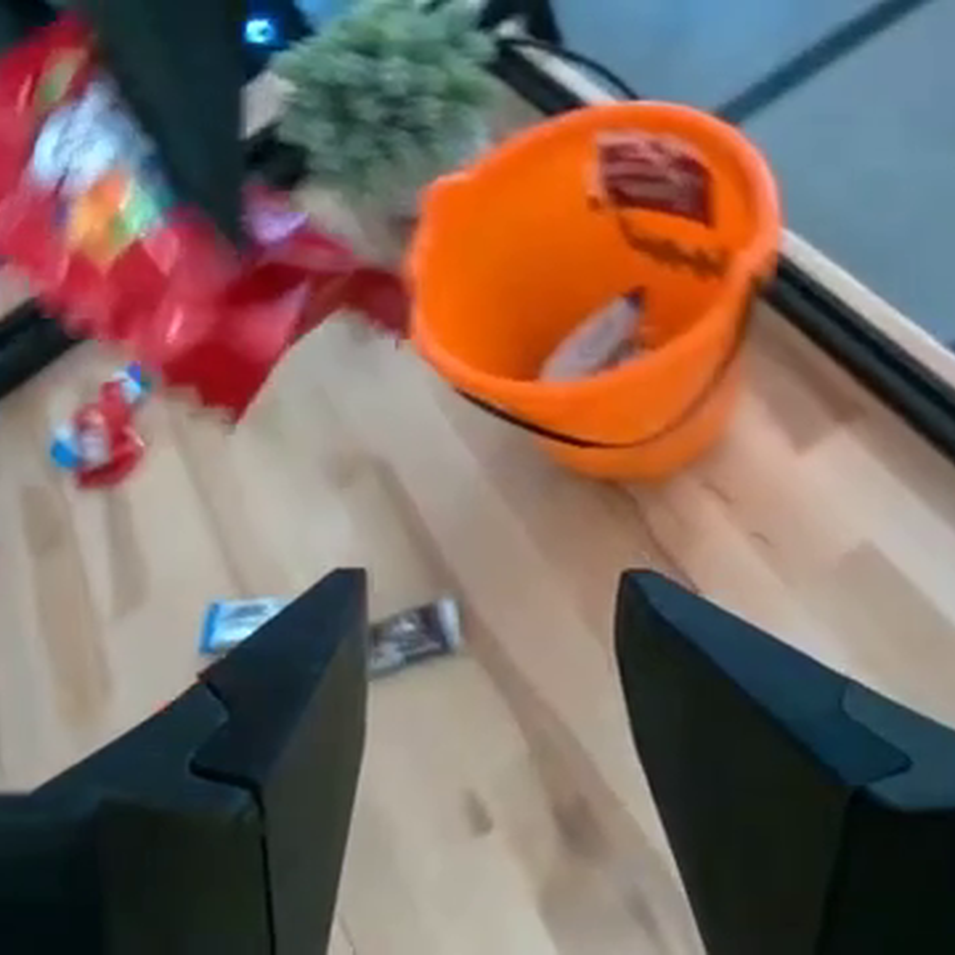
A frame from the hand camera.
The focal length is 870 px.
The axial distance from the jaws to the red candy packet at pixel column 46, row 187 is fifteen millimetres.
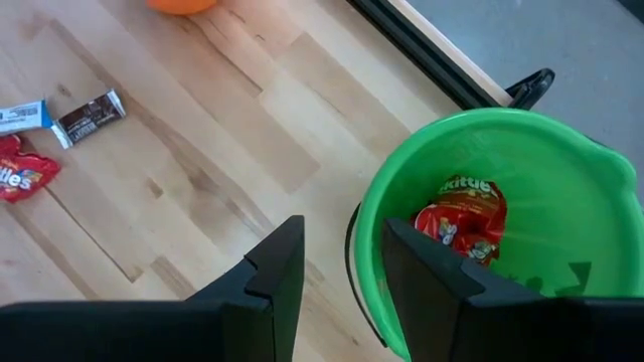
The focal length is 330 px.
The axial distance from the jaws to the red candy packet at pixel column 461, row 219 is one hundred thirty-five millimetres.
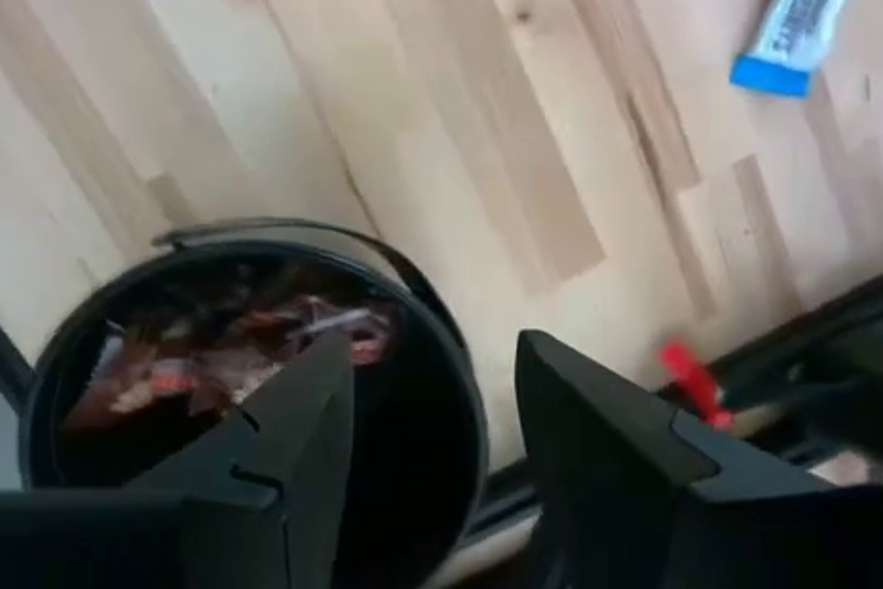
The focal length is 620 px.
The axial distance from the jaws to the black bucket at pixel column 418, row 472 is ninety-eight millimetres.
